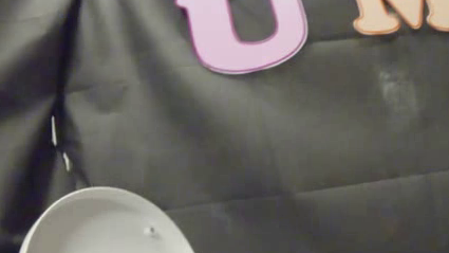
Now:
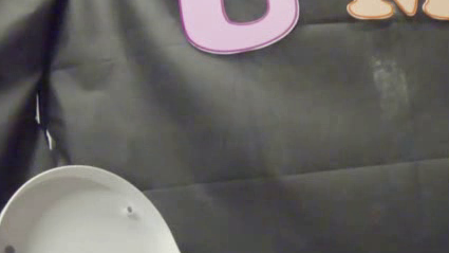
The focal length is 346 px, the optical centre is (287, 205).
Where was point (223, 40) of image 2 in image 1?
[234, 60]
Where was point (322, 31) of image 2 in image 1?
[331, 47]
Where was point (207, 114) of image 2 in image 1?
[222, 133]
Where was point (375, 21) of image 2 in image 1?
[382, 36]
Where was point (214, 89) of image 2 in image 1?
[227, 109]
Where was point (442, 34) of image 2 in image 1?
[447, 45]
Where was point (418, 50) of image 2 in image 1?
[425, 62]
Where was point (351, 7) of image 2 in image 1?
[357, 23]
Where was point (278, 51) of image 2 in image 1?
[288, 69]
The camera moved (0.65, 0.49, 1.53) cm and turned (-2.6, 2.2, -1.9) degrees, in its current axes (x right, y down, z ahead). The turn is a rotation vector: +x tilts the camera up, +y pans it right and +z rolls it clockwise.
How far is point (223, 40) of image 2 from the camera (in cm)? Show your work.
In image 1: (234, 60)
Lens distortion: too large to triangulate
Depth: about 66.0 cm
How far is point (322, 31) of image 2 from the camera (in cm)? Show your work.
In image 1: (331, 47)
Lens distortion: too large to triangulate
Depth: about 64.9 cm
